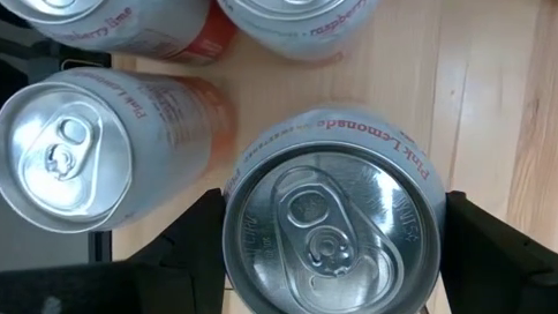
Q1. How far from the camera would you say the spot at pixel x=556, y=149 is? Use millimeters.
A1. That's 262 millimeters.

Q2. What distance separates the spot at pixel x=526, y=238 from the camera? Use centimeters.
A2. Roughly 7.6 centimeters from the viewpoint.

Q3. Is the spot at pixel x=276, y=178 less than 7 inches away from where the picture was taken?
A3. yes

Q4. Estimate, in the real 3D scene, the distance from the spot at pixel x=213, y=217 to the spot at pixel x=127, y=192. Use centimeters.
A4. The distance is about 6.2 centimeters.

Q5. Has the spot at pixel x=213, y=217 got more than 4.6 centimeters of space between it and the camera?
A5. yes

